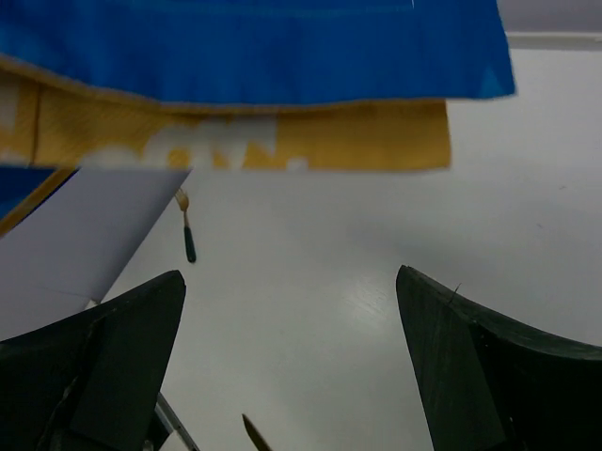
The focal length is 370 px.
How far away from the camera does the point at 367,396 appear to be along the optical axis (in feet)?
1.331

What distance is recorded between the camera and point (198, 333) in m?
0.577

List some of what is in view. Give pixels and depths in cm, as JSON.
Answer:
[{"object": "green-handled fork", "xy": [188, 237], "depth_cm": 68.9}]

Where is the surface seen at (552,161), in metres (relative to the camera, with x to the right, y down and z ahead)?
(0.280, -0.075, 0.412)

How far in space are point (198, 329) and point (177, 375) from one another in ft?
0.242

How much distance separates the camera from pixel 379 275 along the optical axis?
461mm

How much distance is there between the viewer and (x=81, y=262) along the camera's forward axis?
73.5 centimetres

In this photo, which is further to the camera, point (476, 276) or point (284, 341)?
point (284, 341)

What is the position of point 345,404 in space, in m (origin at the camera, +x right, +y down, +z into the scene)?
(0.048, 0.198, 0.414)

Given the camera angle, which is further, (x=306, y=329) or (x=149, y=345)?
(x=306, y=329)

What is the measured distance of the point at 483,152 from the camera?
0.461 metres

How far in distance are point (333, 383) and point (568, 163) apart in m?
0.361

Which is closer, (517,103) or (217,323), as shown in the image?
(517,103)

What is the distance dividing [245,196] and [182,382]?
12.47 inches

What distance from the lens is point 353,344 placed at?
44.0cm

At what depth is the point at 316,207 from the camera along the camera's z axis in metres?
0.565

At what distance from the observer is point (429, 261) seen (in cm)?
43.6

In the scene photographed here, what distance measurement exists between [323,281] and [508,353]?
434 millimetres
